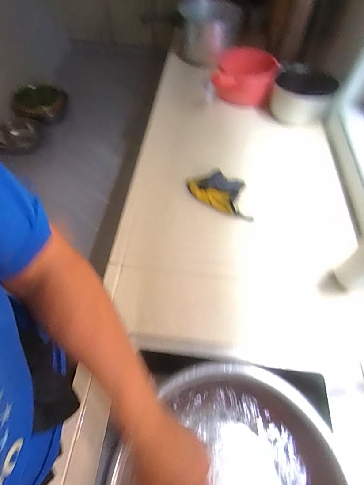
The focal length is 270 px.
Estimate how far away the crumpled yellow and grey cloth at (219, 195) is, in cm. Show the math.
Edge pixels: (186, 186), (252, 218)
Real span ≈ 19.7 cm
Apparent span = √((252 − 186)² + (218 − 186)²) = 73 px
Distance = focal length × real span ÷ apparent span = 270 × 19.7 ÷ 73 = 72.9 cm
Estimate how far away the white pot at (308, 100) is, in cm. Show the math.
Edge pixels: (271, 92), (336, 92)
Real span ≈ 22.5 cm
Apparent span = 336 − 271 = 65 px
Distance = focal length × real span ÷ apparent span = 270 × 22.5 ÷ 65 = 93.5 cm
